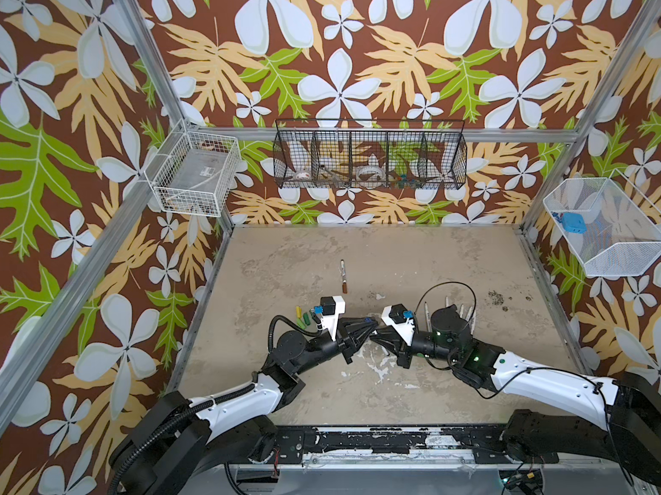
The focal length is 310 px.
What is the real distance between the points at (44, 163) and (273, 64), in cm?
53.9
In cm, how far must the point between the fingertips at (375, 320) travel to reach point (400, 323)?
9.4
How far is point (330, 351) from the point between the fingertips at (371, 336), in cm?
11.5
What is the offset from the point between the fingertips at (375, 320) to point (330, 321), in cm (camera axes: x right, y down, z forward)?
-9.5, -1.1, -6.3
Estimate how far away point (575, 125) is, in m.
0.94
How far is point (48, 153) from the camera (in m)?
0.53
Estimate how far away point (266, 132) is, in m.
0.94
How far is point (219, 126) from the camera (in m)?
0.94
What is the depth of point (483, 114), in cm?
91.7
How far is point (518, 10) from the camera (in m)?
0.72
